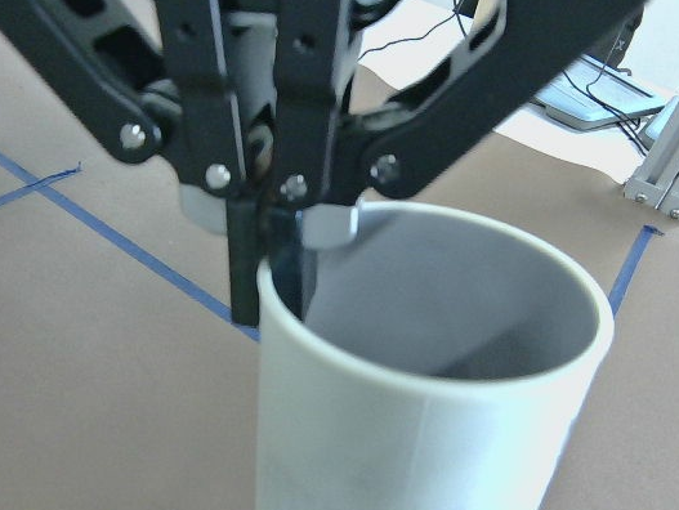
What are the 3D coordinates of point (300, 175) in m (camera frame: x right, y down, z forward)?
(-0.007, -0.015, 0.112)

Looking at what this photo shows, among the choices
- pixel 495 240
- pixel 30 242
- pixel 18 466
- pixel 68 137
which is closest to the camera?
pixel 495 240

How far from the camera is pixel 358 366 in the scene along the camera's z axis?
0.113m

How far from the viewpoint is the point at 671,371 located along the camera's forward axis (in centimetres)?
41.8

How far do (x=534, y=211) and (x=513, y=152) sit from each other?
0.103 metres

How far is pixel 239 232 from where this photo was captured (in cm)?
12.5

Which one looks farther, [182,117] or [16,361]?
[16,361]

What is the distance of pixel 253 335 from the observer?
0.378 m

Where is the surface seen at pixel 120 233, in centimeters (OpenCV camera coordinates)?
(-15.9, -1.5, 42.8)

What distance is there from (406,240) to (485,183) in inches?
16.59

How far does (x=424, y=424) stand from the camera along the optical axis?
114mm

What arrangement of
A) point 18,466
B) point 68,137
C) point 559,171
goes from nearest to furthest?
1. point 18,466
2. point 68,137
3. point 559,171

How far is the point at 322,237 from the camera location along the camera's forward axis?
126mm

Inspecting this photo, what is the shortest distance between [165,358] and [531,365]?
249 mm

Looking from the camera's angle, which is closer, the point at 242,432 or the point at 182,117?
the point at 182,117

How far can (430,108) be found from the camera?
0.101 m

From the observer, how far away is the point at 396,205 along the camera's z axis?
162 mm

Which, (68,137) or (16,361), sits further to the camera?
(68,137)

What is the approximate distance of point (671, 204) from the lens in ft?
1.823

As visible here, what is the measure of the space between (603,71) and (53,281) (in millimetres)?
1008

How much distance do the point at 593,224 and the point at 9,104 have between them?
540mm

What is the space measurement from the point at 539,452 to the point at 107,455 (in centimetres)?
24.6

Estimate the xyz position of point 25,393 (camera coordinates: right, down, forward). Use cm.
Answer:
(-17.0, 7.5, 31.9)
